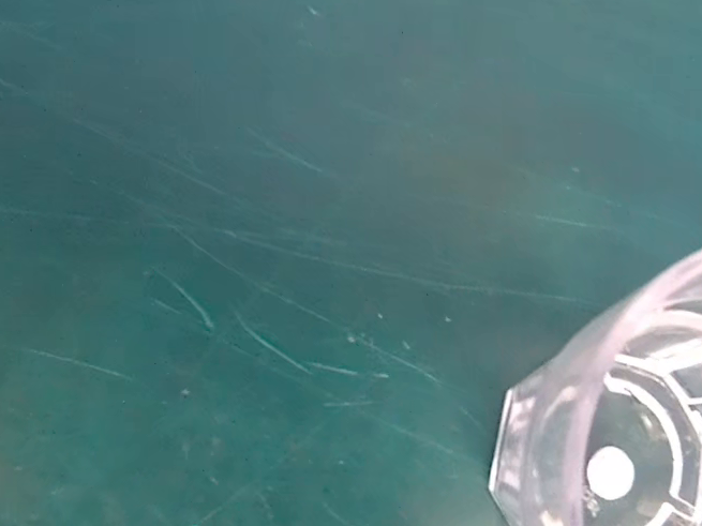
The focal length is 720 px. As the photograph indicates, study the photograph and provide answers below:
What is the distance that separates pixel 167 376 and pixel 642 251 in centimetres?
13.7

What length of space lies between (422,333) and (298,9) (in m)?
0.089

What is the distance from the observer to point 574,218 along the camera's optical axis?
0.205 meters

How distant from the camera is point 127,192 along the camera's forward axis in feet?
0.639

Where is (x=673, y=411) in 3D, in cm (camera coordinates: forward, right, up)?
(19.6, 9.5, -4.1)

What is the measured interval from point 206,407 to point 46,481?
0.040 m

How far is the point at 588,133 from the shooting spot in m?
0.210

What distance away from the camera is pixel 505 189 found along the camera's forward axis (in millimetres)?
205

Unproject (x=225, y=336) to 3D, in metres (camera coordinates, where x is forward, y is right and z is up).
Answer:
(0.191, -0.031, -0.019)

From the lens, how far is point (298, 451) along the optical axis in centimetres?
18.7

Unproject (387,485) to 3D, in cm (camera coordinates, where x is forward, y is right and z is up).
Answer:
(18.8, 1.1, -5.7)

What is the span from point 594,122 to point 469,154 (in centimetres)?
4.0

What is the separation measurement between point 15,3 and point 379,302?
0.113 metres

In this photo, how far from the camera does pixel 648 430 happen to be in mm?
195

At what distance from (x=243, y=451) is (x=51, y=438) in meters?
0.045

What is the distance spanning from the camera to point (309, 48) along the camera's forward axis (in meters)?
0.206

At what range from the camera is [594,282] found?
20.3 centimetres

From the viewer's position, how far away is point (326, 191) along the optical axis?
0.655 feet
